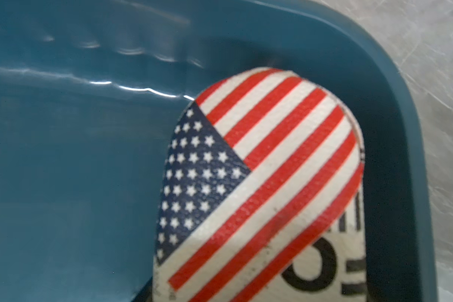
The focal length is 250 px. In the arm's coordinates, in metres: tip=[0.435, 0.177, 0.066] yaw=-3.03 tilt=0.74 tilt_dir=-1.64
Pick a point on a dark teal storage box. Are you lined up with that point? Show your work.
Dark teal storage box: pixel (56, 45)
Where the gripper would land if it went straight down: (246, 282)
Offset right in the picture ≈ -0.093 m
Offset up in the picture ≈ 0.096 m
Picture right, in the arm's axes = (cos(yaw), sin(yaw)) = (cos(-3.03), sin(-3.03)) = (-0.994, -0.111)
Picture up, in the arm's axes = (-sin(yaw), cos(yaw)) = (0.111, -0.994)
Move = offset right × picture right + offset up × picture up = -0.093 × (-0.994, -0.111) + 0.096 × (0.111, -0.994) = (0.103, -0.085) m
Goal = tip + move = (0.435, 0.177) + (0.103, -0.085) = (0.538, 0.092) m
Distance to move = √(0.103² + (-0.085)²) = 0.134 m
Lined up (within 0.02 m)? 0.134 ≥ 0.02, so no
